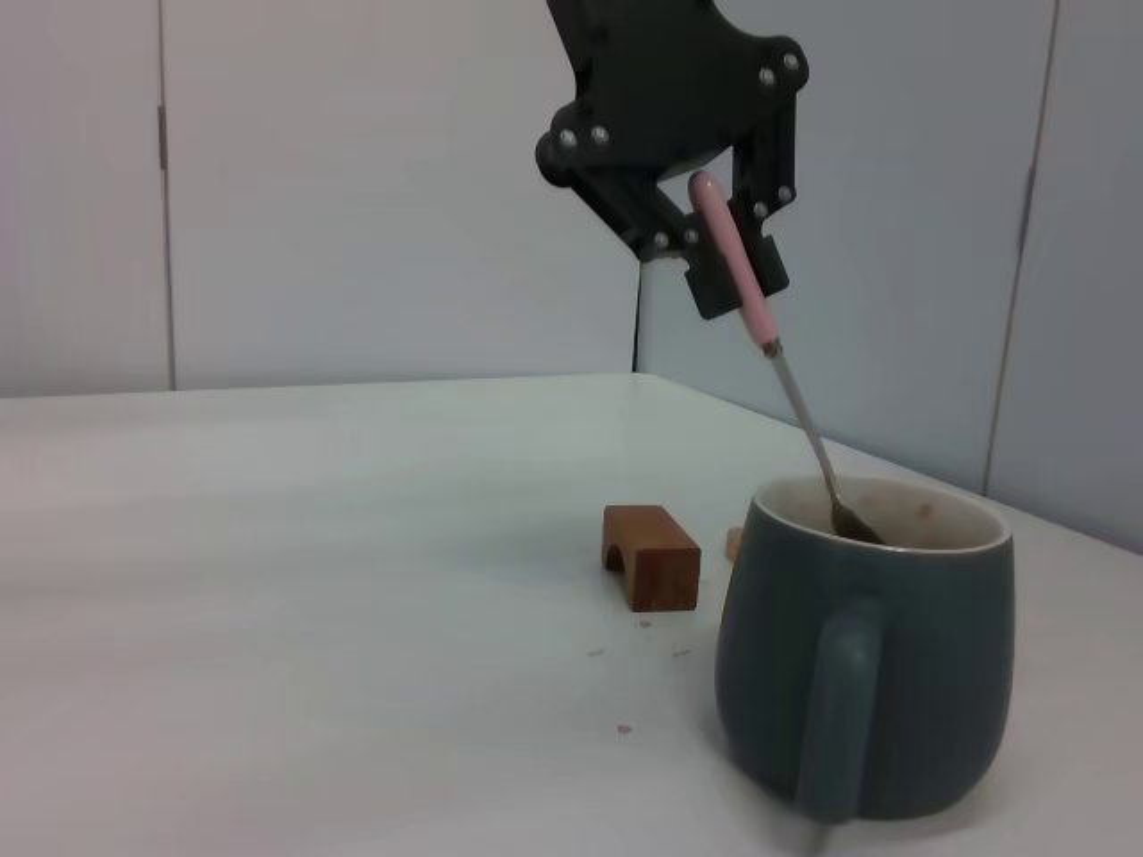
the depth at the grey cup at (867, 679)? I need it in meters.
0.292 m
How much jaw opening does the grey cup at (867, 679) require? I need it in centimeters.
8.9 cm
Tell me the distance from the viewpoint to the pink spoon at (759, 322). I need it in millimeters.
365 mm
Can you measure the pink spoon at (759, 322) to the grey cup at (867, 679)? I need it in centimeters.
12.8 cm
